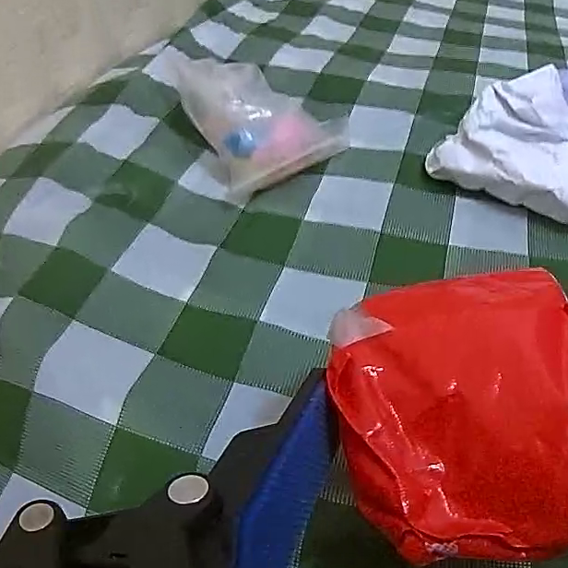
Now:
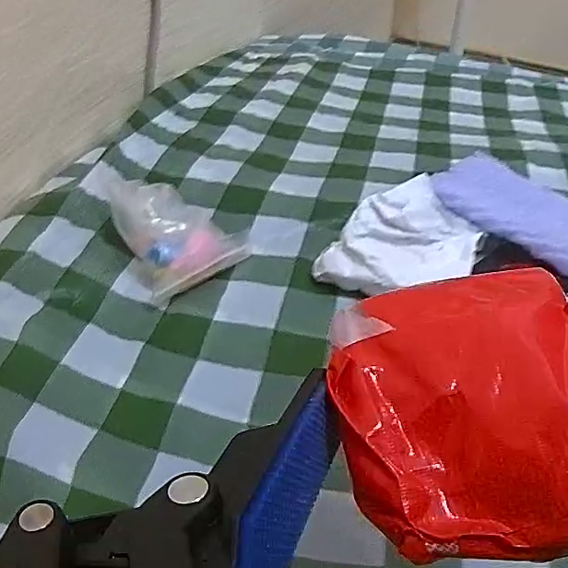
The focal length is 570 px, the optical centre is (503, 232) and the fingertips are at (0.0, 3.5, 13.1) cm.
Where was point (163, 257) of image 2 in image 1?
[244, 145]
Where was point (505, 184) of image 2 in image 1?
out of view
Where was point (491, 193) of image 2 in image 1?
out of view
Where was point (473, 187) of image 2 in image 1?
out of view
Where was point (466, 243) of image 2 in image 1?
out of view
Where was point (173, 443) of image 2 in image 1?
[252, 370]
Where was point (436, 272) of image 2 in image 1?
out of view
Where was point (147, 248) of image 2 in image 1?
[225, 134]
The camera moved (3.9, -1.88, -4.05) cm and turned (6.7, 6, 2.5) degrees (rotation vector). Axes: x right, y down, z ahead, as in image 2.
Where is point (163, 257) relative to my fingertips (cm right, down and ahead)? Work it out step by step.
Match in image 1: (244, 145)
Lens distortion: too large to triangulate
Estimated depth ≈ 25.1 cm
Right of the camera ≈ -17.2 cm
Down from the camera ≈ 1.3 cm
Offset = (right, down, depth) - fingertips = (-17.2, 1.3, 25.1) - (0.0, 3.5, 13.1) = (-17.2, -2.2, 12.0) cm
Between the fingers? no
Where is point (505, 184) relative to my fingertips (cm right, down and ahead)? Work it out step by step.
Match in image 1: out of view, so can't triangulate
Estimated depth ≈ 39.0 cm
Right of the camera = (x - centre x) × depth / focal length = (505 - 503) × 39.0 / 570 = 0.1 cm
Down from the camera = (y - centre y) × depth / focal length = (184 - 232) × 39.0 / 570 = -3.3 cm
Offset = (right, down, depth) - fingertips = (0.1, -3.3, 39.0) - (0.0, 3.5, 13.1) = (0.1, -6.8, 25.9) cm
Between the fingers? no
